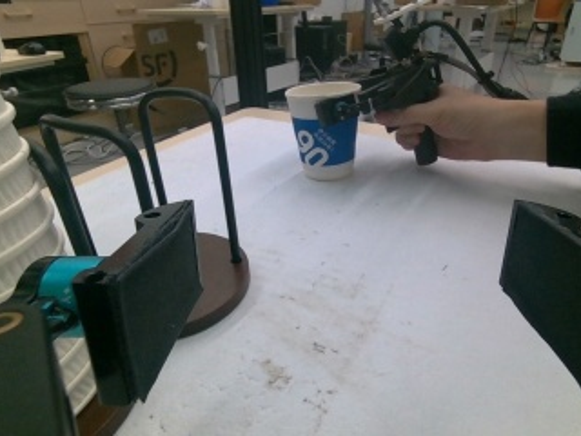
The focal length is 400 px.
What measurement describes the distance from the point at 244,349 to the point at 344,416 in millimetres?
71

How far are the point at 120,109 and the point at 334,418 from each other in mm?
1571

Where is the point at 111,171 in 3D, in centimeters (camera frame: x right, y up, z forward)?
(-21.1, 5.5, 48.1)

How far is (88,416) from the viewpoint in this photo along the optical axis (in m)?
0.192

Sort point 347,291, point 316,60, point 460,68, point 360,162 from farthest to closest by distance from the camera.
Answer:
1. point 316,60
2. point 360,162
3. point 460,68
4. point 347,291

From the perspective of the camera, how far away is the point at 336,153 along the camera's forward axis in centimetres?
41.2

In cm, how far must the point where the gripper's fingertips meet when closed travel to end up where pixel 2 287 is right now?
13.1

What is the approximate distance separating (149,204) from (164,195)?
105mm

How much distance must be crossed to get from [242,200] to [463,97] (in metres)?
0.243

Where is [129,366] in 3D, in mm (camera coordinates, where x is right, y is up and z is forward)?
(-28, -26, 71)

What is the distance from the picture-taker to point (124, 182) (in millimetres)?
452

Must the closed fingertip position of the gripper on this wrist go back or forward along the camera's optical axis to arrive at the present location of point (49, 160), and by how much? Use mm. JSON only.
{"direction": "forward", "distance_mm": 55}

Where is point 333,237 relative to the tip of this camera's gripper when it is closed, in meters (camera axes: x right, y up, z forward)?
(0.020, -0.009, 0.226)

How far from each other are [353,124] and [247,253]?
18.0 centimetres

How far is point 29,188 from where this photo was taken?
163 millimetres

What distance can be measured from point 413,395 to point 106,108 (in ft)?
4.798

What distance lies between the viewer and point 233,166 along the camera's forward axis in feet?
1.581

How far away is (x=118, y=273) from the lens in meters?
0.070

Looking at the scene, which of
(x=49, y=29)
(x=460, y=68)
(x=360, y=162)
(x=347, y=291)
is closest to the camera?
(x=347, y=291)

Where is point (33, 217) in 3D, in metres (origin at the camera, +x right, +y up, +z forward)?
(-0.102, 0.000, 0.163)

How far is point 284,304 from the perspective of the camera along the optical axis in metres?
0.269

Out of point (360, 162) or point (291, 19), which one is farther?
point (291, 19)

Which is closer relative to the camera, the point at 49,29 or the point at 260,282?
the point at 260,282

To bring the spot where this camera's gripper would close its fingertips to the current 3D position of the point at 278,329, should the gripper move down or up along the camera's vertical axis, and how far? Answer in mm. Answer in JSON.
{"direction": "down", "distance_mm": 63}

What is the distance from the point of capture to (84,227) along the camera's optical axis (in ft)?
0.603

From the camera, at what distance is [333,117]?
382 mm

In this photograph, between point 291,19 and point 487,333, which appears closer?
point 487,333
